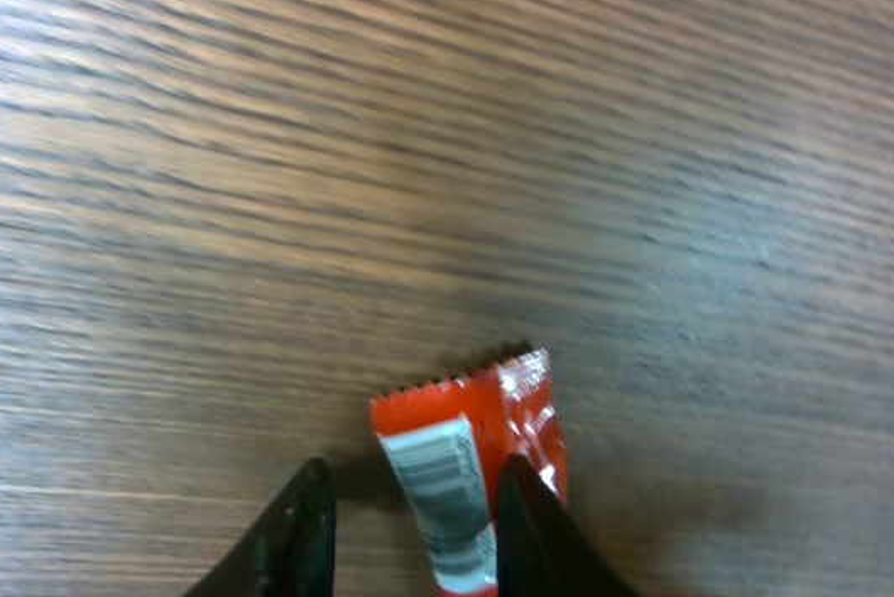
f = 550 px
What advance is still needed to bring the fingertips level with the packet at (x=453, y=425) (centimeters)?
0.6 centimeters
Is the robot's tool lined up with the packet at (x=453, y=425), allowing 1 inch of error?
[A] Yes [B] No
[A] Yes
